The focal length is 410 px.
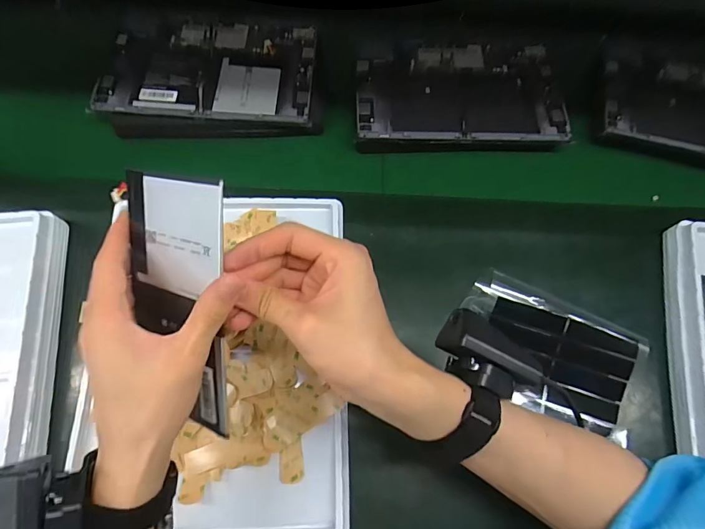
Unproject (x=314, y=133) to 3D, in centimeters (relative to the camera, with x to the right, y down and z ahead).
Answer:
(-4.6, -15.9, 50.4)

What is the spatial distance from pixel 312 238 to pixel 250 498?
0.250 metres

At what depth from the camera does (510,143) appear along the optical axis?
1.630ft

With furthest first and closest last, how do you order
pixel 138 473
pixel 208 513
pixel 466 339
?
1. pixel 208 513
2. pixel 466 339
3. pixel 138 473

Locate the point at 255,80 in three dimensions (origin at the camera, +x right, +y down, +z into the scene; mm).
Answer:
(-120, -228, 512)

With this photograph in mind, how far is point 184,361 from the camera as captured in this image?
235 millimetres

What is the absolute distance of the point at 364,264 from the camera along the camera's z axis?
264 mm

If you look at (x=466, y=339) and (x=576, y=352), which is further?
(x=576, y=352)

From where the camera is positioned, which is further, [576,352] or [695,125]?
[695,125]

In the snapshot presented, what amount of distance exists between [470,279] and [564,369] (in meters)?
0.127

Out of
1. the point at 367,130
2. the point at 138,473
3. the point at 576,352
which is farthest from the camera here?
the point at 367,130

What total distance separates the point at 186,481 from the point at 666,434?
45.3 centimetres

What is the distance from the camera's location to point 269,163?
492mm

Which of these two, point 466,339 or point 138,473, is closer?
point 138,473

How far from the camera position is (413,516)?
1.213 ft

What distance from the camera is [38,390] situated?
372 mm

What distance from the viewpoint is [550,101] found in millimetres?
525

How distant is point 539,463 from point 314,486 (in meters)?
0.192

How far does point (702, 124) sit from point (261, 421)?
0.652 metres

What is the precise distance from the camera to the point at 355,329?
0.791 feet

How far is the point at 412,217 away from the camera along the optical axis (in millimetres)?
474

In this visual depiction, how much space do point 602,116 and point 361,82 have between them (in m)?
0.305

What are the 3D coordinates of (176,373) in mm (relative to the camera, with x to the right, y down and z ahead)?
(-99, 62, 233)
